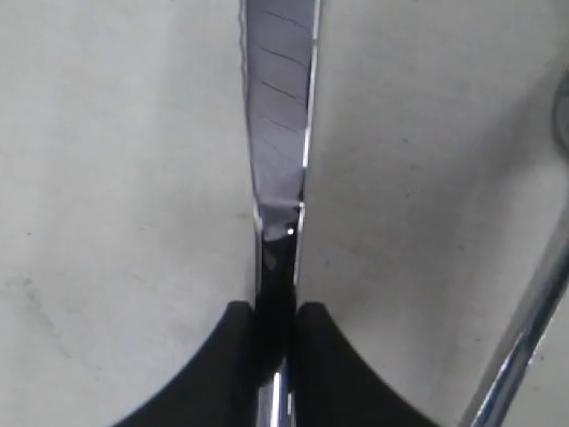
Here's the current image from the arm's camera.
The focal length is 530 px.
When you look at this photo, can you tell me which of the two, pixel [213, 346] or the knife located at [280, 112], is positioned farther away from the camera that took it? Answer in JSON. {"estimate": "knife located at [280, 112]"}
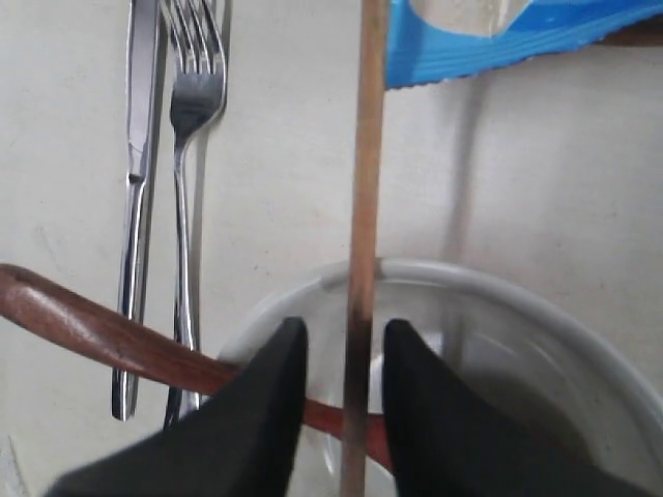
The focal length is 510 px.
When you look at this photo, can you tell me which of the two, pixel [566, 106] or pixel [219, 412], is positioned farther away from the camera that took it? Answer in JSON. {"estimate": "pixel [566, 106]"}
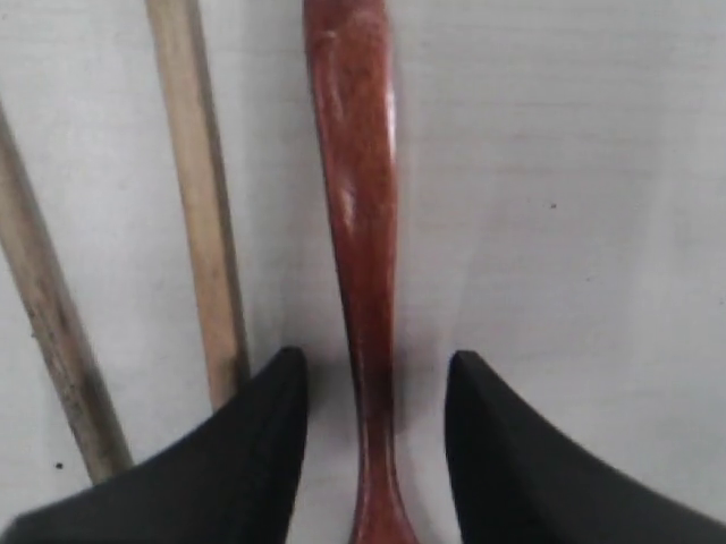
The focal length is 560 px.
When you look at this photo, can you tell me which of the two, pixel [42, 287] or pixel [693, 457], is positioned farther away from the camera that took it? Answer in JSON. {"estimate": "pixel [693, 457]"}
